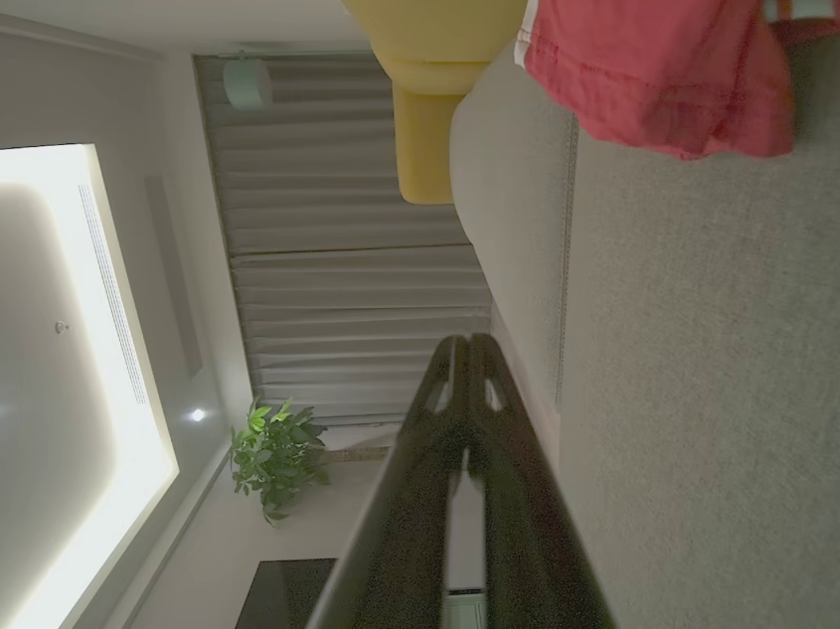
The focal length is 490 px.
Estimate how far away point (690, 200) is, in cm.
20.7
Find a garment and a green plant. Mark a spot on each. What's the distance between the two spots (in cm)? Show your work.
Garment: at (649, 44), depth ≈ 14.5 cm
Green plant: at (278, 446), depth ≈ 354.7 cm
Gap in the image plane ≈ 174.4 cm
Depth gap = 354.7 - 14.5 = 340.2 cm
Straight-line distance = sqrt(gap in the image plane^2 + depth gap^2) = sqrt(174.4^2 + 340.2^2) = 382.3 cm
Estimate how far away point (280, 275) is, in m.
3.863
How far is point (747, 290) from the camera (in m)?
0.174
